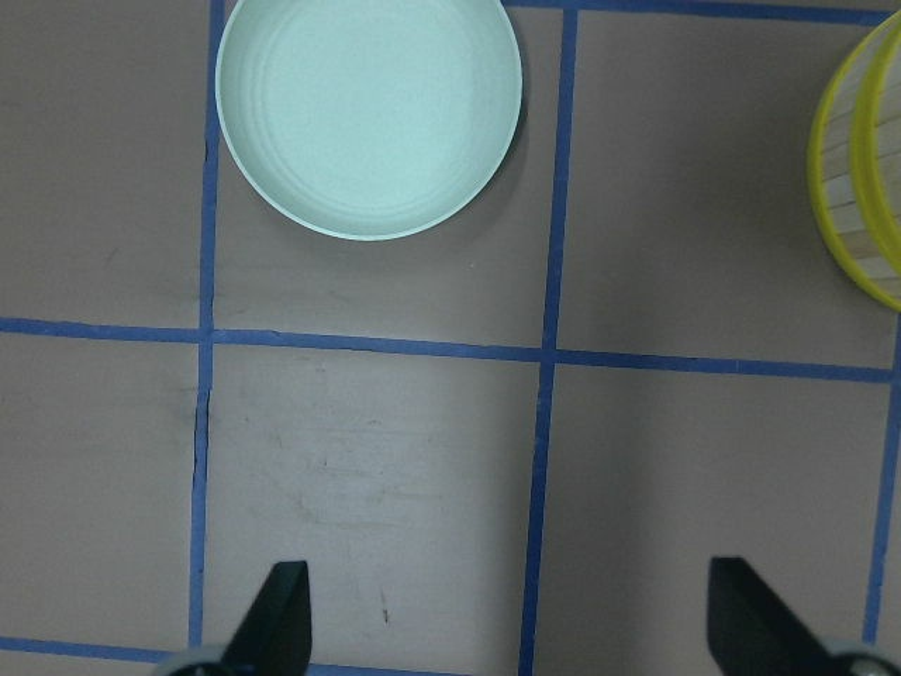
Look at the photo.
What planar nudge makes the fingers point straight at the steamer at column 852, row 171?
8.9 inches to the right; 5.3 inches up.
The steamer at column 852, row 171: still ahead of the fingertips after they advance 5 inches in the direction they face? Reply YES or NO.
YES.
